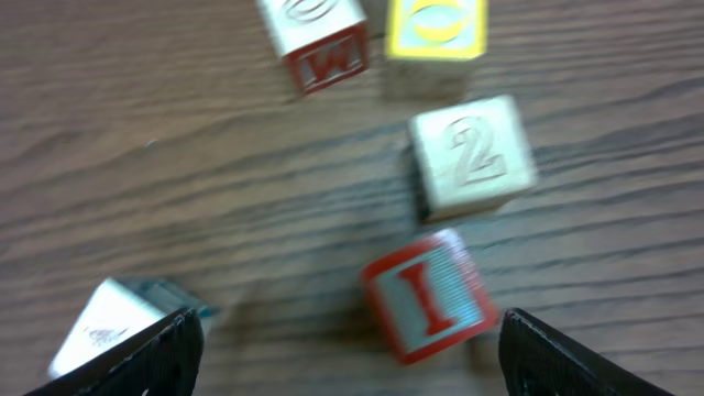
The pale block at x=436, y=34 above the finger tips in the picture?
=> yes
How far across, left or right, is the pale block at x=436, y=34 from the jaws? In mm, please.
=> 28 to the right
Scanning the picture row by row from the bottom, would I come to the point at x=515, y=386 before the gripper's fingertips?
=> yes
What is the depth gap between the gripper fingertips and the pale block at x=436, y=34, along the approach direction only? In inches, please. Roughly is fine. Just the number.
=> 2
